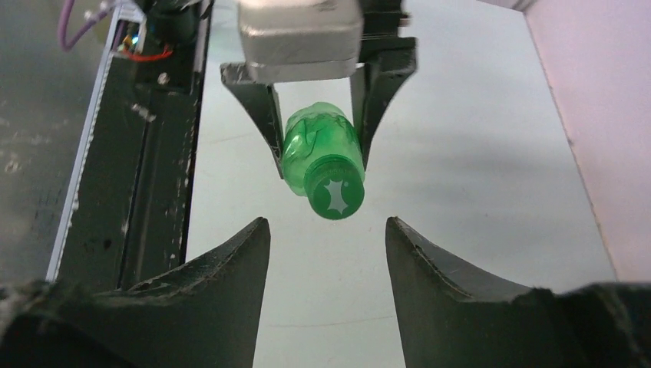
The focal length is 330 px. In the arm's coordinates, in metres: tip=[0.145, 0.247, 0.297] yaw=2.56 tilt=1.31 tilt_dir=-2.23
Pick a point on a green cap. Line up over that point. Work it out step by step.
Green cap: pixel (334, 193)
Going straight down, the gripper lands at: (265, 289)
Error right in the image ~ 0.007 m
Error up in the image ~ 0.020 m
Image right, in the arm's axes = (cos(yaw), sin(yaw)) = (cos(2.56), sin(2.56)) = (-0.836, 0.549)
Image up, in the arm's axes = (-sin(yaw), cos(yaw)) = (-0.549, -0.836)
Move = error right * image right + error up * image up = 0.007 * (-0.836, 0.549) + 0.020 * (-0.549, -0.836) = (-0.017, -0.013) m
Goal = tip + move = (0.145, 0.247) + (-0.017, -0.013) = (0.128, 0.234) m
Length of the move = sqrt((-0.017)**2 + (-0.013)**2) = 0.021 m
Lined up before moving (within 0.02 m)? 0.021 >= 0.02, so no
